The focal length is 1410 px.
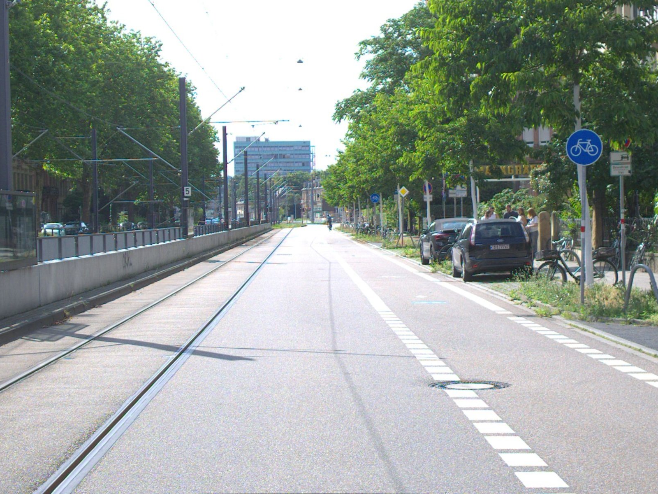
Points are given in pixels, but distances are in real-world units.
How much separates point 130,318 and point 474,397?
11068 millimetres

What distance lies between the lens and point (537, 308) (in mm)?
24431

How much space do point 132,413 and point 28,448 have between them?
1935 mm

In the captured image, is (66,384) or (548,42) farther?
(548,42)

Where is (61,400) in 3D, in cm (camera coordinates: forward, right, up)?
(1203, -229, -131)

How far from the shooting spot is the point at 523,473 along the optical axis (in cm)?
867

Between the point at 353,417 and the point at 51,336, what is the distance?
8.85 m

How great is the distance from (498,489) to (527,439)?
6.33 ft

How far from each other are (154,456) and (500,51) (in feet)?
54.1

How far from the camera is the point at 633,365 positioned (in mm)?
15157

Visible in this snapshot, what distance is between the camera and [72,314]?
73.9ft

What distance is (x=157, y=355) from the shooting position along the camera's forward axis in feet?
53.4

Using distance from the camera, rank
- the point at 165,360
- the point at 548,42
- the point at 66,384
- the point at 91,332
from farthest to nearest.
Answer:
1. the point at 548,42
2. the point at 91,332
3. the point at 165,360
4. the point at 66,384

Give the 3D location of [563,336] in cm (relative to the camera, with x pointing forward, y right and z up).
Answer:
(1891, 313, -119)

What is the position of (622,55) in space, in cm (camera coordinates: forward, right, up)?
(2603, 540, 349)

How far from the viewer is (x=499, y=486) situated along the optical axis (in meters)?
8.21

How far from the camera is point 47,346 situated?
17590 millimetres

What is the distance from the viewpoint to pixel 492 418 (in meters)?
11.0

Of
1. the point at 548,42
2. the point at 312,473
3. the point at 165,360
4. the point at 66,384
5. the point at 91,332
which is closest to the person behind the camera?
the point at 312,473

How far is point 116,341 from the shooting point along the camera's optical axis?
18164 millimetres

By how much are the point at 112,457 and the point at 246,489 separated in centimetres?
136

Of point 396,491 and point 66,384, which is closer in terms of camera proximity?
point 396,491

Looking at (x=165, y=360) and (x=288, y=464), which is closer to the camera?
(x=288, y=464)
